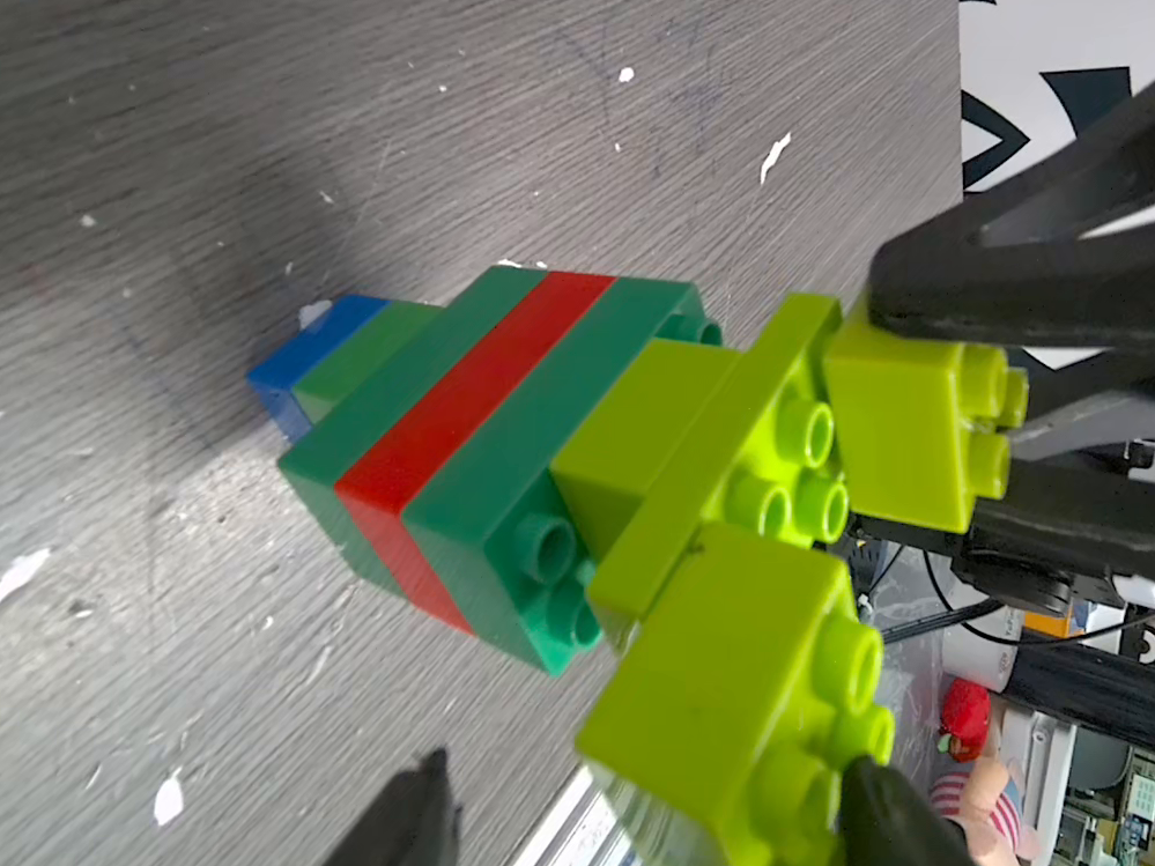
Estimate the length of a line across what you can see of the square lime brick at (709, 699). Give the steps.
Actual size ≈ 2.5 cm
Endpoints: (628, 652), (839, 775)
Size in the image = √((839 - 628)² + (775 - 652)²) = 244 px
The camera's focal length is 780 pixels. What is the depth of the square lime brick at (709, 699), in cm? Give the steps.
Depth = focal length × actual size / size in the image = 780 × 2.5 / 244 = 8.0 cm
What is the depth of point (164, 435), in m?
0.163
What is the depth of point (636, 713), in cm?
8.3
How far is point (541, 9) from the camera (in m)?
0.232
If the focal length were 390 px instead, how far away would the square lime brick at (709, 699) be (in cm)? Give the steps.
Depth = focal length × actual size / size in the image = 390 × 2.5 / 244 = 4.0 cm
